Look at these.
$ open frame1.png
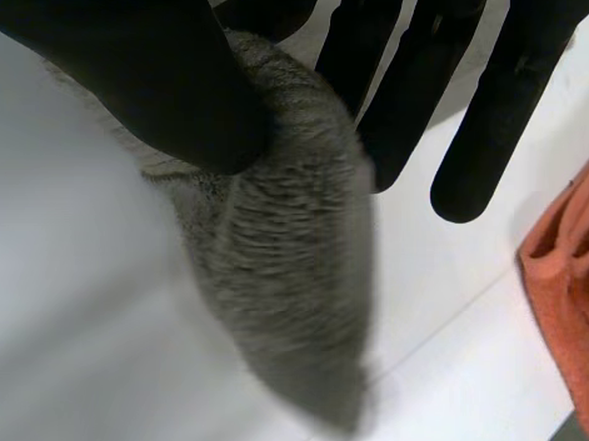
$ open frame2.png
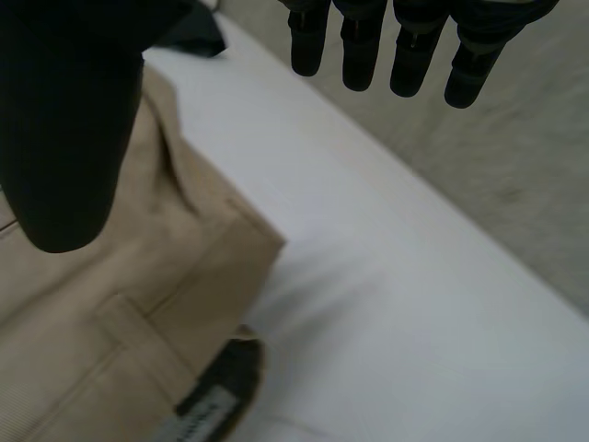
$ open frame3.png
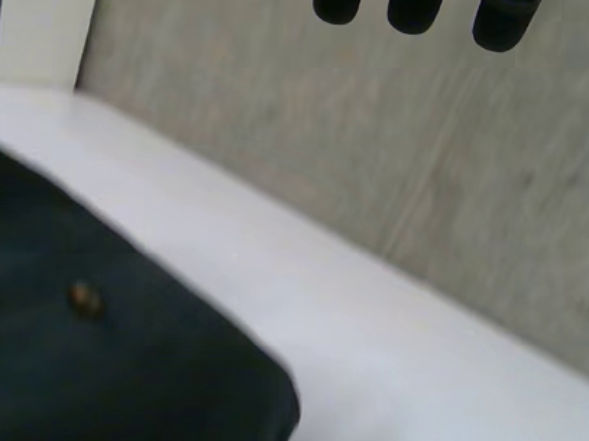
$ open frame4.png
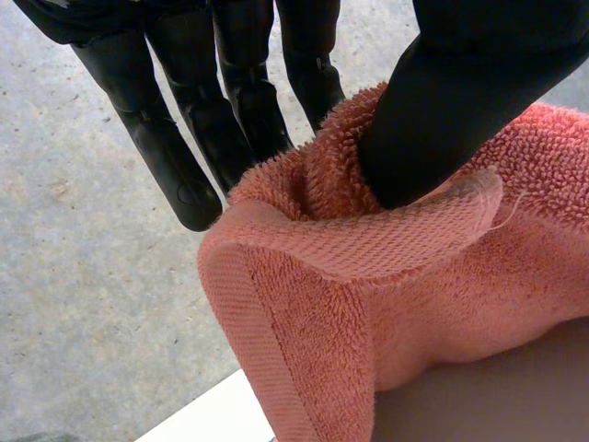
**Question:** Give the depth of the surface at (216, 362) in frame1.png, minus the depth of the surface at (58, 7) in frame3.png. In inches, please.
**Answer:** -23.4 inches

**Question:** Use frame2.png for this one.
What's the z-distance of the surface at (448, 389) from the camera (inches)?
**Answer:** 11.8 inches

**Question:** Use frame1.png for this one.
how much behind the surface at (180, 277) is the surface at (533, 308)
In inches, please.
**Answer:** 4.7 inches

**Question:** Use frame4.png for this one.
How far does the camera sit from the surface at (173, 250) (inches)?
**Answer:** 24.5 inches

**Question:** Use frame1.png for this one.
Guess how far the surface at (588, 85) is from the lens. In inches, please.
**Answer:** 14.0 inches

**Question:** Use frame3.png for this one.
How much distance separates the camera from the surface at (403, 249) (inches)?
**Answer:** 26.2 inches

